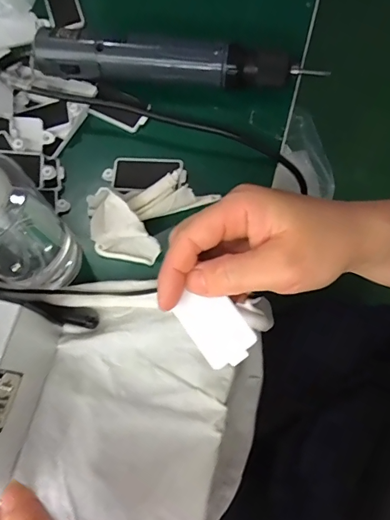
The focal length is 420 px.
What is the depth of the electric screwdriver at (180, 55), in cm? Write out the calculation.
Edges: (33, 51), (330, 73)
Physical span parallel to the image plane ≈ 27.1 cm
Span in pixels = √((330 − 33)² + (73 − 51)²) = 298 px
Distance = focal length × physical span ÷ span in pixels = 420 × 27.1 ÷ 298 = 38.2 cm
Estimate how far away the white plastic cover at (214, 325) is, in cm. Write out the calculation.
Edges: (186, 291), (239, 364)
Physical span parallel to the image plane ≈ 5.4 cm
Span in pixels = √((239 − 186)² + (364 − 291)²) = 90 px
Distance = focal length × physical span ÷ span in pixels = 420 × 5.4 ÷ 90 = 25.2 cm
